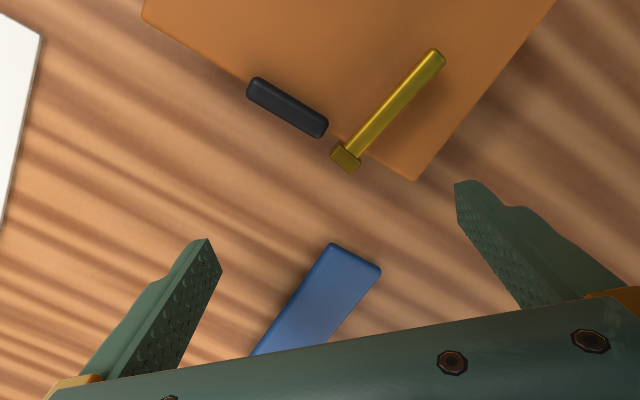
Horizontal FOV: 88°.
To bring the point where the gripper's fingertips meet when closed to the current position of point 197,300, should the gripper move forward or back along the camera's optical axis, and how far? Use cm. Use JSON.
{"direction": "back", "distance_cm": 1.8}

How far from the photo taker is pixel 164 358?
108 millimetres

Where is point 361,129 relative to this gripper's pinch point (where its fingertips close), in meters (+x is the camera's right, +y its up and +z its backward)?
(0.011, 0.041, 0.024)

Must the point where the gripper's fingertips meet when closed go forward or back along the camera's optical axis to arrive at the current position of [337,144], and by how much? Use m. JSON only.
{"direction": "back", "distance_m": 0.020}

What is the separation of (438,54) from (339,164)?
52 mm

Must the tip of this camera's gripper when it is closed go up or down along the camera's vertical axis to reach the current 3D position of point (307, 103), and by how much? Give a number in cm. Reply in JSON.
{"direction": "up", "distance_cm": 5.4}

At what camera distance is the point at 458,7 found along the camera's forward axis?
12.3 cm

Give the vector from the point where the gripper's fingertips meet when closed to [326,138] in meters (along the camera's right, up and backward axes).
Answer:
(-0.001, 0.048, -0.033)

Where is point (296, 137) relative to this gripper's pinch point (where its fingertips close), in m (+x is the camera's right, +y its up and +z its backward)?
(-0.018, 0.048, -0.033)

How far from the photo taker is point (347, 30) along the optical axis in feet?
0.418

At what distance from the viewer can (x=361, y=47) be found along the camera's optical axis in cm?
13.0

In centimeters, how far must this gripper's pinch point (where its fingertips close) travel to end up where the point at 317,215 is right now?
5.3

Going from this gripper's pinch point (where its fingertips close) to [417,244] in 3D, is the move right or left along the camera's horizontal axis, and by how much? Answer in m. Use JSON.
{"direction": "right", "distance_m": 0.057}

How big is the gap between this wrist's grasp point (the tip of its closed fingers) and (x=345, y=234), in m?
0.059

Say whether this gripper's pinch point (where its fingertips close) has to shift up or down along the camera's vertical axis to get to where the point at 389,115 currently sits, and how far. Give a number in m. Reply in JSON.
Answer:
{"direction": "up", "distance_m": 0.045}

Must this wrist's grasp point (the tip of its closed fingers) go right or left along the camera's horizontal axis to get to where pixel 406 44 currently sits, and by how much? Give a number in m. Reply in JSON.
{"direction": "right", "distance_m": 0.029}

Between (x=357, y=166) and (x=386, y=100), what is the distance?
2.7 cm

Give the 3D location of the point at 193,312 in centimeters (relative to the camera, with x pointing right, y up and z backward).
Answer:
(-4.8, -4.3, -12.8)

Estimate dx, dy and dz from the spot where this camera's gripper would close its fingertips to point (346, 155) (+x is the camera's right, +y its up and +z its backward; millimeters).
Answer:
(6, 31, 21)
